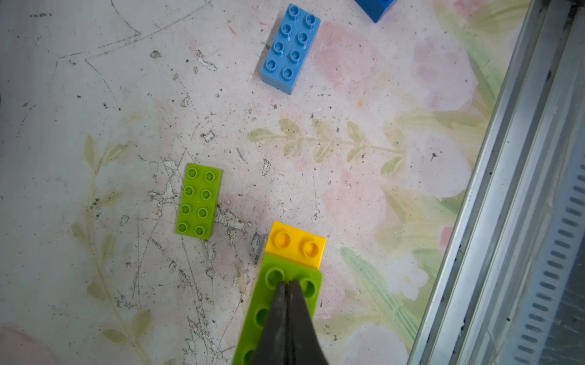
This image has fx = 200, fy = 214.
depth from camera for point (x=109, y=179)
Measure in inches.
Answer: It's about 7.8 inches away.
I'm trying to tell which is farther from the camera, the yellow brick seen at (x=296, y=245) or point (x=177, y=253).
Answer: It's point (x=177, y=253).
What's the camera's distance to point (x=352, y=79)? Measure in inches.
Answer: The depth is 8.1 inches.
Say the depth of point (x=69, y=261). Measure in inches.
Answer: I'd say 7.8 inches.
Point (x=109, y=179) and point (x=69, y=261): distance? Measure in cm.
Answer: approx 8.5 centimetres
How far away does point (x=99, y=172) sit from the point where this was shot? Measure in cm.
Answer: 19.8 centimetres or so.
